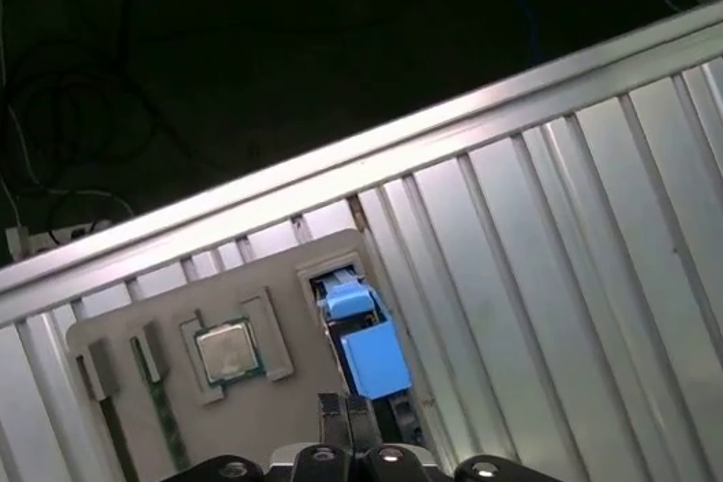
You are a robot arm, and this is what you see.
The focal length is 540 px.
- For a two-finger grasp, how wide is the small silver chip? Report lengths in centimeters.
- Roughly 3.3 cm
- Depth estimate for the small silver chip, please. Report lengths in centimeters.
- Roughly 34.2 cm
